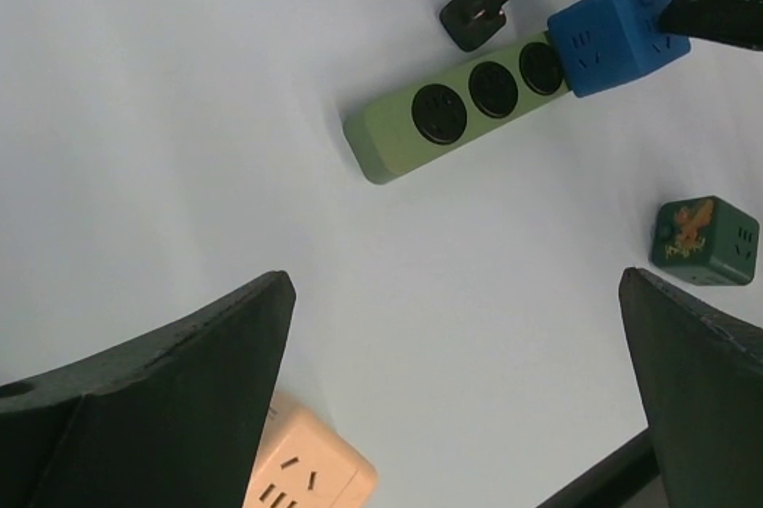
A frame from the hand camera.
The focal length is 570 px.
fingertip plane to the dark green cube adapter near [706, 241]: 7 in
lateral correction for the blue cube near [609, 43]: 4 in right
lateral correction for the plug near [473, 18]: right
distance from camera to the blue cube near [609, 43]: 14 in
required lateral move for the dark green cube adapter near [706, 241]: right
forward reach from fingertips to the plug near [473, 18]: 10 in
